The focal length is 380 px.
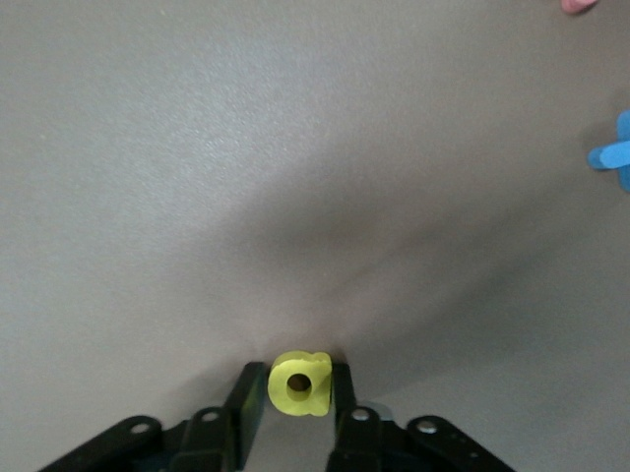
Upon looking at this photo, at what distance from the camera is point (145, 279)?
0.149 metres

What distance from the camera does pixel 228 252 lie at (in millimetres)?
147

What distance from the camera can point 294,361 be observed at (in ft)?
0.483

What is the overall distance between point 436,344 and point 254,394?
74 mm

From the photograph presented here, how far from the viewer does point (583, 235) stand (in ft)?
0.478

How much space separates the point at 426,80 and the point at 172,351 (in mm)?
143

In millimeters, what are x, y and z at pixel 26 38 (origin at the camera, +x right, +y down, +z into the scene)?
(-105, -73, 137)

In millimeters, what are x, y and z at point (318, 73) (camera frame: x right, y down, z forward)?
(0, -61, 138)

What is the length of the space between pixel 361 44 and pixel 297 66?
0.079ft

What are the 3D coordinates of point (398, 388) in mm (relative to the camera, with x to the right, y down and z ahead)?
(33, 61, 155)

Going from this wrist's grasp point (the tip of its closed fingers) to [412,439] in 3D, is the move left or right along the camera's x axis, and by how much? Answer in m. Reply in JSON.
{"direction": "right", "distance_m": 0.037}

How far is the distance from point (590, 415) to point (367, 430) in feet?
0.363

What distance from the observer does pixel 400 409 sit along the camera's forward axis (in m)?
0.156

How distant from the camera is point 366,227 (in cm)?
14.5

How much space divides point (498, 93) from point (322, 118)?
65 millimetres

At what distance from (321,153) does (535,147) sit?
80 millimetres

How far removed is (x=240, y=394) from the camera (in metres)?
0.133

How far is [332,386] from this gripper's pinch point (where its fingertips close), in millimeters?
25

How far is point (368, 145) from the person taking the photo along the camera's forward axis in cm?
14.1

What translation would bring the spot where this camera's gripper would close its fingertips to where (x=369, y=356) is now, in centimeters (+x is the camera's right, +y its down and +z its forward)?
(3.1, -1.6, -1.1)

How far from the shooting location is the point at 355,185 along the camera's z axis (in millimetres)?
143
